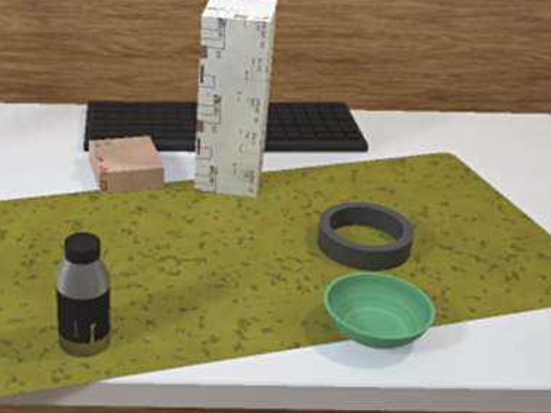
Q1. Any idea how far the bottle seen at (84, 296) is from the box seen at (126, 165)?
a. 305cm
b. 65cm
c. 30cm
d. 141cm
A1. c

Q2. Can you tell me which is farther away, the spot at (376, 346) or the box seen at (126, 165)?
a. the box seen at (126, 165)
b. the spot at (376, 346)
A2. a

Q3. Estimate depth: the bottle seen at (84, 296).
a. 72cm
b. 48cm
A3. a

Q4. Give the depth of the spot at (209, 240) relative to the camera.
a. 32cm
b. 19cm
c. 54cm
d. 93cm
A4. d

